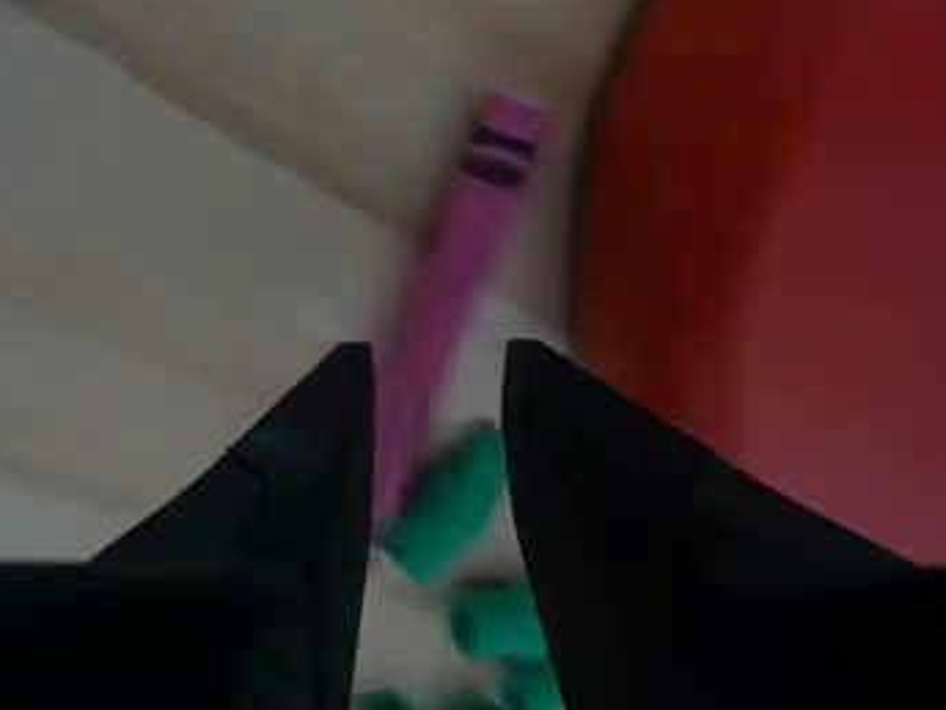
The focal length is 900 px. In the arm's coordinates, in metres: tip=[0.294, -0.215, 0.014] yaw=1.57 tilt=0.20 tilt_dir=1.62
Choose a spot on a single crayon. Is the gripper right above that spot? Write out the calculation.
Single crayon: pixel (441, 284)
Going straight down, the gripper lands at: (409, 326)
Offset right in the picture ≈ 0.004 m
Offset up in the picture ≈ 0.006 m
Picture right, in the arm's axes = (cos(yaw), sin(yaw)) = (cos(1.57), sin(1.57)) = (0.001, 1.000)
Picture up, in the arm's axes = (-sin(yaw), cos(yaw)) = (-1.000, 0.001)
Move = offset right * picture right + offset up * picture up = 0.004 * (0.001, 1.000) + 0.006 * (-1.000, 0.001) = (-0.006, 0.004) m
New position = tip + move = (0.294, -0.215) + (-0.006, 0.004) = (0.288, -0.211) m
Length of the move = sqrt((-0.006)^2 + 0.004^2) = 0.007 m
Lined up (within 0.02 m)? 0.007 < 0.02, so yes
